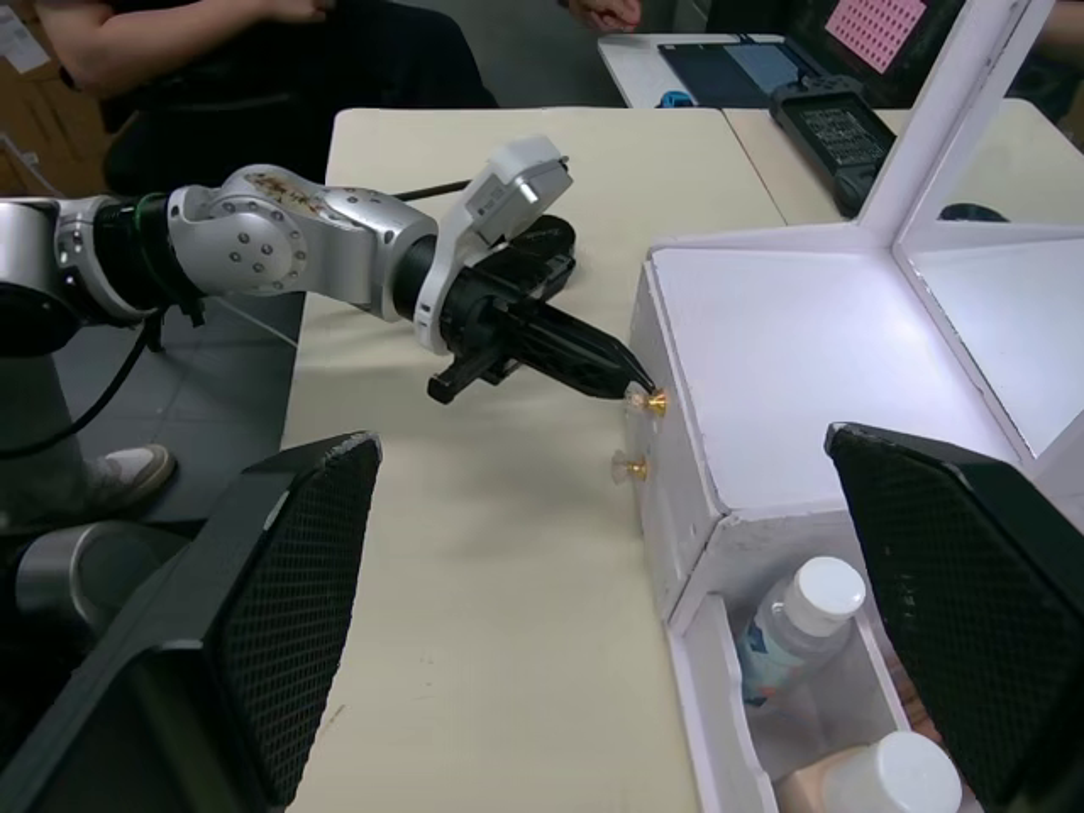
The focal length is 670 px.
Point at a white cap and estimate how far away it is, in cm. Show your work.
Position in the image: (825, 593)
Edge pixels: (794, 624), (851, 567)
Apparent size = √((851 − 794)² + (624 − 567)²) = 81 px
Actual size ≈ 2.9 cm
Distance from the camera = focal length × actual size / apparent size = 670 × 2.9 / 81 = 24.0 cm
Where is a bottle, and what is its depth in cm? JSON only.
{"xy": [800, 627], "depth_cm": 23.7}
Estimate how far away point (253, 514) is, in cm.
7.0
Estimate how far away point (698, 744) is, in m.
0.29
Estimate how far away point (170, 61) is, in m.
0.92
